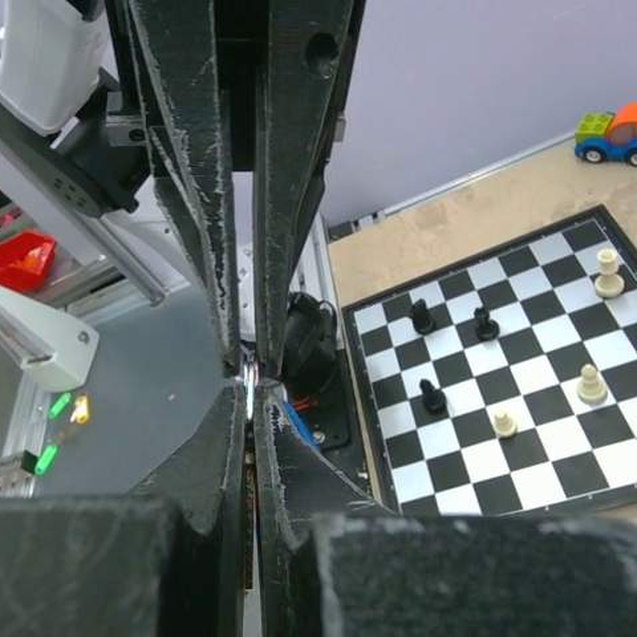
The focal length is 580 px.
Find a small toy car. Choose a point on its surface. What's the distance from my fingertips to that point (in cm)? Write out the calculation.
Where the fingertips would meet: pixel (248, 428), depth: about 14.8 cm
Small toy car: pixel (627, 136), depth: about 65.3 cm
Forward = object depth - fingertip depth = 65.3 - 14.8 = 50.5 cm
Right of the fingertips: about 42.6 cm
Down from the fingertips: about -24.4 cm
Total distance = sqrt(forward^2 + right^2 + down^2) = sqrt(50.5^2 + 42.6^2 + (-24.4)^2) = 70.4 cm
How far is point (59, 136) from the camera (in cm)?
45.7
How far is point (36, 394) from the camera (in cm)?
97.0
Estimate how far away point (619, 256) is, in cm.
54.3
